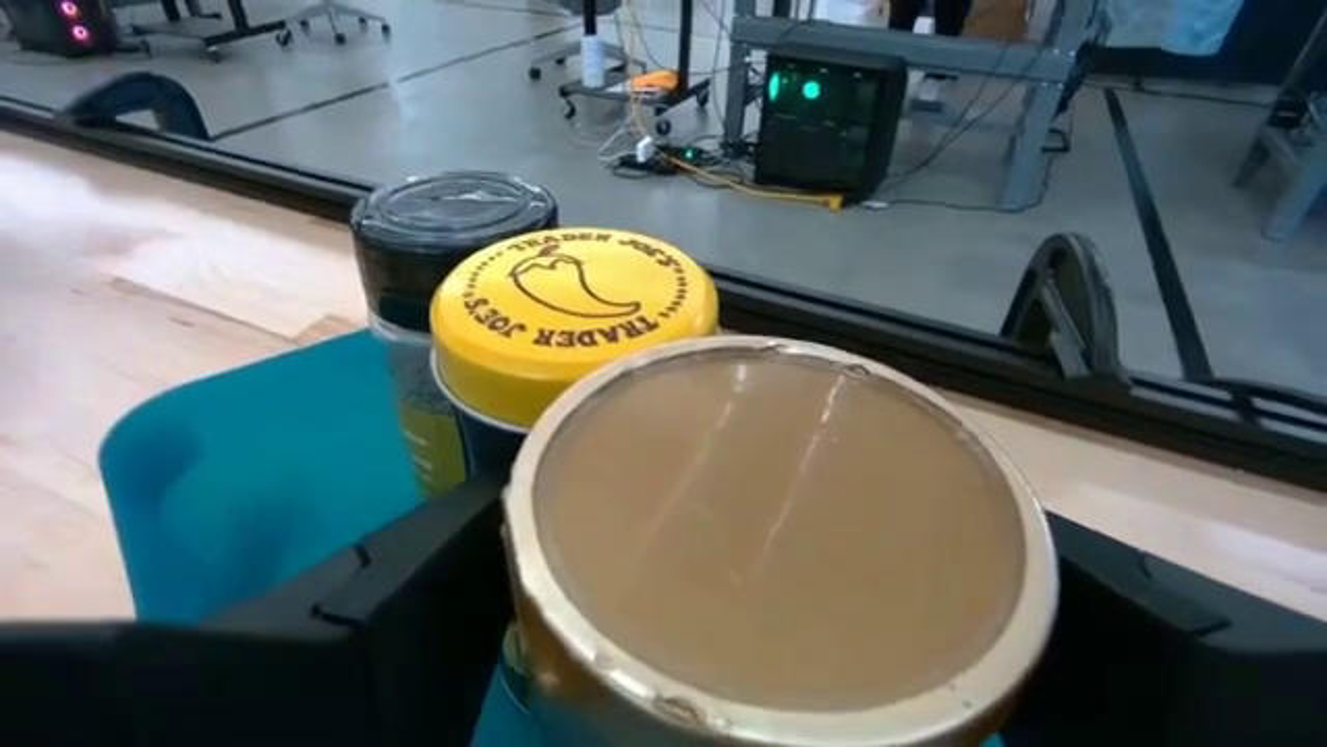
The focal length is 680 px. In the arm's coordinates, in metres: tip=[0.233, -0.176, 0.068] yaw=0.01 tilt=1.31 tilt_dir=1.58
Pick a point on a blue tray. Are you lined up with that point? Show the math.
Blue tray: at (256, 463)
Spot straight below the gripper: (729, 493)
Gap right in the picture ≈ -0.116 m
Gap up in the picture ≈ 0.049 m
Picture right, in the arm's axes = (cos(yaw), sin(yaw)) = (cos(0.01), sin(0.01)) = (1.000, 0.010)
Picture up, in the arm's axes = (-sin(yaw), cos(yaw)) = (-0.010, 1.000)
Move = gap right × picture right + gap up × picture up = -0.116 × (1.000, 0.010) + 0.049 × (-0.010, 1.000) = (-0.116, 0.048) m
Target = tip + move = (0.233, -0.176) + (-0.116, 0.048) = (0.117, -0.128) m
Length of the move = √((-0.116)² + 0.048²) = 0.126 m
Lined up (within 0.02 m)? 0.126 ≥ 0.02, so no
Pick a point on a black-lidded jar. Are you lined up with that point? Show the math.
Black-lidded jar: at (430, 218)
Spot straight below the gripper: (729, 493)
Gap right in the picture ≈ -0.059 m
Gap up in the picture ≈ 0.056 m
Picture right, in the arm's axes = (cos(yaw), sin(yaw)) = (cos(0.01), sin(0.01)) = (1.000, 0.010)
Picture up, in the arm's axes = (-sin(yaw), cos(yaw)) = (-0.010, 1.000)
Move = gap right × picture right + gap up × picture up = -0.059 × (1.000, 0.010) + 0.056 × (-0.010, 1.000) = (-0.060, 0.055) m
Target = tip + move = (0.233, -0.176) + (-0.060, 0.055) = (0.173, -0.121) m
Length of the move = √((-0.060)² + 0.055²) = 0.081 m
Lined up (within 0.02 m)? 0.081 ≥ 0.02, so no
